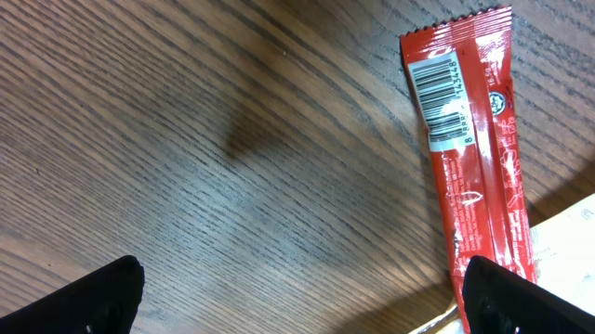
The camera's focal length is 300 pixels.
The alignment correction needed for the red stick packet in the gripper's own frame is 5.4 cm to the right and 6.3 cm up.
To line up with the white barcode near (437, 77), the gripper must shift right.
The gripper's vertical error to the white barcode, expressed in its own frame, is 5.5 cm up.
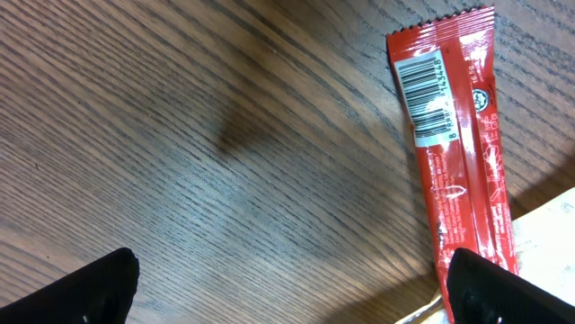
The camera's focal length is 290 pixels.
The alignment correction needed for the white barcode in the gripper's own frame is 5.0 cm to the right and 5.0 cm up.
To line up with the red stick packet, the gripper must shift right.
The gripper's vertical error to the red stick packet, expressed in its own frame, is 6.2 cm up.
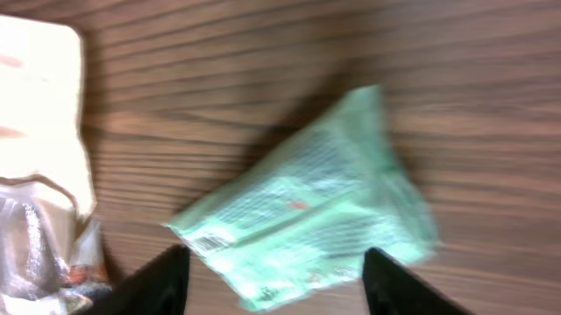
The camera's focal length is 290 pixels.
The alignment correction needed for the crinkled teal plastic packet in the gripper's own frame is 2.0 cm to the right and 0.5 cm up.
